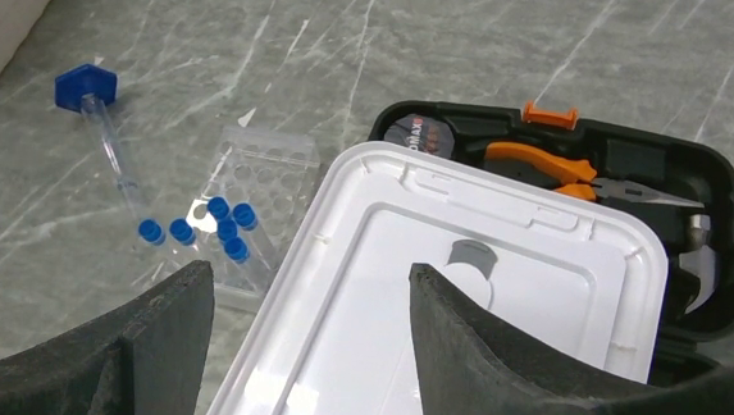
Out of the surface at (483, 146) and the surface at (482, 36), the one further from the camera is the surface at (482, 36).
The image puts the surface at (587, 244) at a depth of 36.2 cm.
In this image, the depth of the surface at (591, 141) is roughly 41.2 cm.
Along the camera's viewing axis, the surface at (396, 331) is 34.7 cm out.
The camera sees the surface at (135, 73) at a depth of 51.3 cm.
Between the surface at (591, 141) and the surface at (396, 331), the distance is 20.1 cm.
